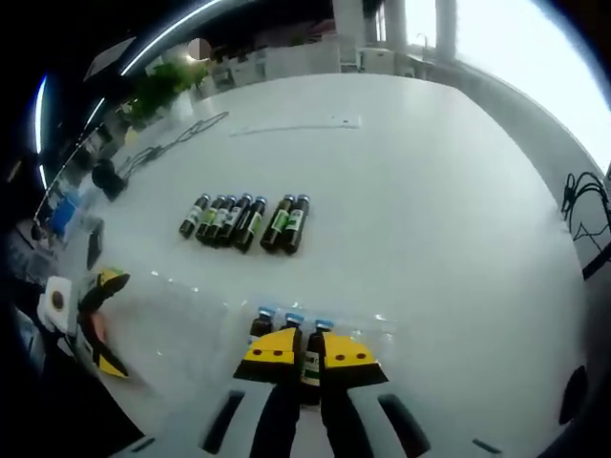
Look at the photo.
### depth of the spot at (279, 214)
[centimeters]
~20.9 centimeters

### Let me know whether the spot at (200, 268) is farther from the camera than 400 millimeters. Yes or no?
no

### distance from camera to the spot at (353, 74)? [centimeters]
~63.2 centimeters

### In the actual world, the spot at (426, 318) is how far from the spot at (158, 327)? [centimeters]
~27.9 centimeters

